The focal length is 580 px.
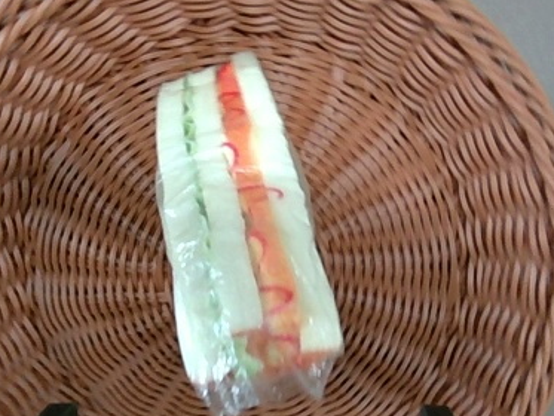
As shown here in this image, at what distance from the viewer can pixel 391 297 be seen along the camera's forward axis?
0.282 meters

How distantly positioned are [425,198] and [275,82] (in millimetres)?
91

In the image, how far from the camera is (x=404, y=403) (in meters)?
0.288

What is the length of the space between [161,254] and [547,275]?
177 mm

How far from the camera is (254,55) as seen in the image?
0.256 metres

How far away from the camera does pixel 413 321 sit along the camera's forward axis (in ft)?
0.928

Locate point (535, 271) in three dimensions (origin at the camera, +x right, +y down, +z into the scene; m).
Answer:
(0.114, 0.028, 0.248)

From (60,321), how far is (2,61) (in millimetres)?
127

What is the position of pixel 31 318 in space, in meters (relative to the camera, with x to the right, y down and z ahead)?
(-0.124, 0.056, 0.293)

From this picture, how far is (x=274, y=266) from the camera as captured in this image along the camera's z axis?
17.7cm

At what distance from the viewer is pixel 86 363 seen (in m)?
0.290

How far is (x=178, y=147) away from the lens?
22.3cm

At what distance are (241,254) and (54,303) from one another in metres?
0.149

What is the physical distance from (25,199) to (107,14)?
100 mm

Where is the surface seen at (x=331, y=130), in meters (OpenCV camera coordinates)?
(0.026, -0.037, 0.274)

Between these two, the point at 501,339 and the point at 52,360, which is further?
the point at 52,360

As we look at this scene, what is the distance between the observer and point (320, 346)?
0.554ft

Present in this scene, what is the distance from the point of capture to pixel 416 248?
280 millimetres

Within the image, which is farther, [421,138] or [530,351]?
[421,138]

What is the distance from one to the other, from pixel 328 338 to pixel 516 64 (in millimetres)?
137
